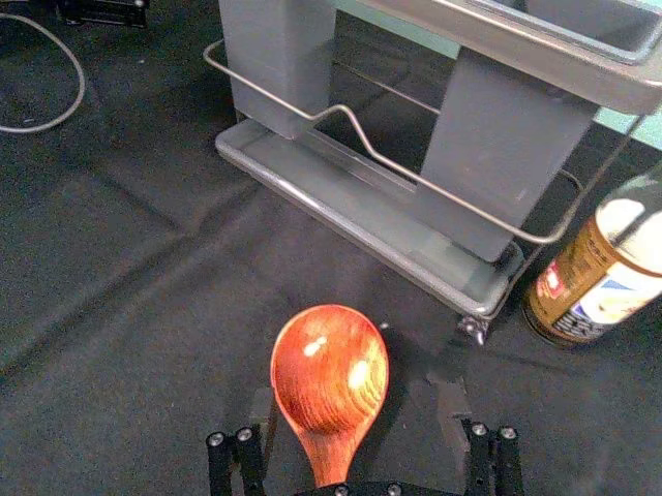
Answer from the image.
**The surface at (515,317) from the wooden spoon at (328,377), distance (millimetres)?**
128mm.

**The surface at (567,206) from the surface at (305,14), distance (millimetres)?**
245mm.

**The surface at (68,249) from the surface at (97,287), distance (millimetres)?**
39mm.

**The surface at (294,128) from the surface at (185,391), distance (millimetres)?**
173mm.

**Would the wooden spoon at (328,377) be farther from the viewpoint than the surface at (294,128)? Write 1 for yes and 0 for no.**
0

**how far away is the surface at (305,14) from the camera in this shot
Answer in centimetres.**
22cm.

